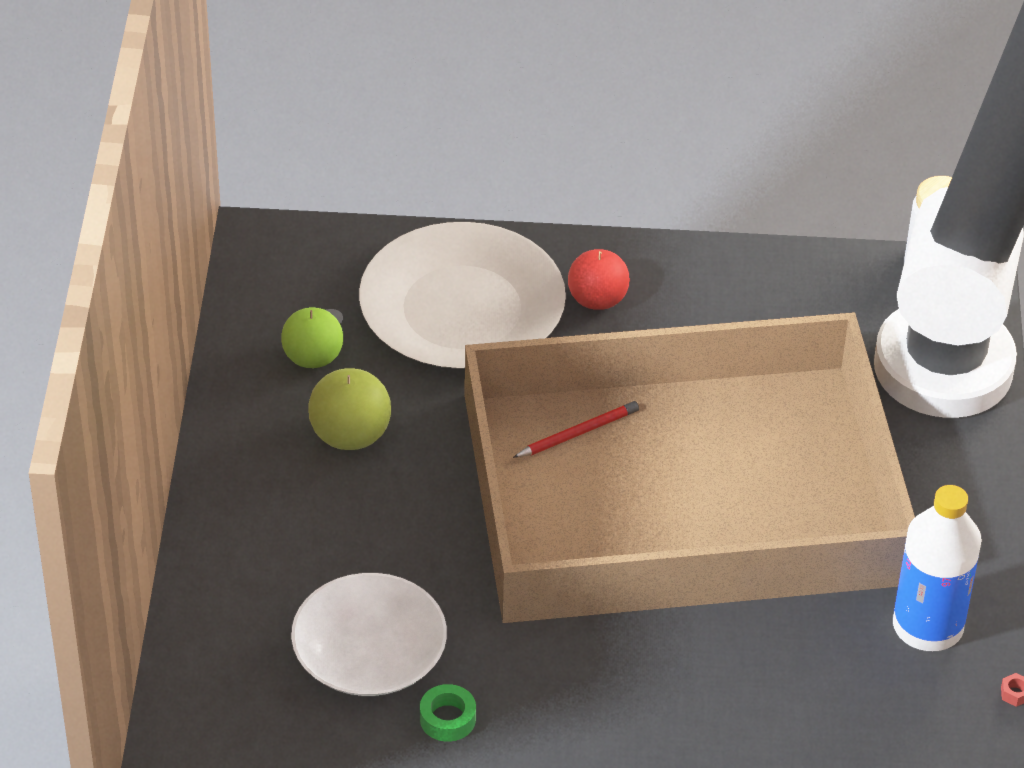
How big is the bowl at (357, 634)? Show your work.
True size ≈ 14.5 cm
Edge pixels: (292, 634), (446, 634)
Size in the image = 446 − 292 = 154 px
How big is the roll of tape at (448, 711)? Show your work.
True size ≈ 5.6 cm
Edge pixels: (448, 684), (448, 741)
Size in the image = 741 − 684 = 57 px
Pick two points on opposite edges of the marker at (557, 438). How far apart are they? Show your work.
True size ≈ 14.3 cm
Edge pixels: (513, 457), (637, 405)
Size in the image = √((637 − 513)² + (457 − 405)²) = 134 px
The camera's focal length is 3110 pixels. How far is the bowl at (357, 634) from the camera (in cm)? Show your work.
Depth = focal length × true size / size in the image = 3110 × 14.5 / 154 = 292.8 cm
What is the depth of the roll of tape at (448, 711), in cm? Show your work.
Depth = focal length × true size / size in the image = 3110 × 5.6 / 57 = 305.5 cm
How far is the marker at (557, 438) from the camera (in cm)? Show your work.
Depth = focal length × true size / size in the image = 3110 × 14.3 / 134 = 331.9 cm
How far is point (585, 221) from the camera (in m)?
4.56
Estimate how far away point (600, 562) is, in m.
2.93
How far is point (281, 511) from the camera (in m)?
3.07
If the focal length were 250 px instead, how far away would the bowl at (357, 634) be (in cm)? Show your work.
Depth = focal length × true size / size in the image = 250 × 14.5 / 154 = 23.5 cm
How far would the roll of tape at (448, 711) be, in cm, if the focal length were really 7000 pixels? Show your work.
Depth = focal length × true size / size in the image = 7000 × 5.6 / 57 = 687.7 cm
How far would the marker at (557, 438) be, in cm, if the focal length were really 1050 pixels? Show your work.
Depth = focal length × true size / size in the image = 1050 × 14.3 / 134 = 112.1 cm
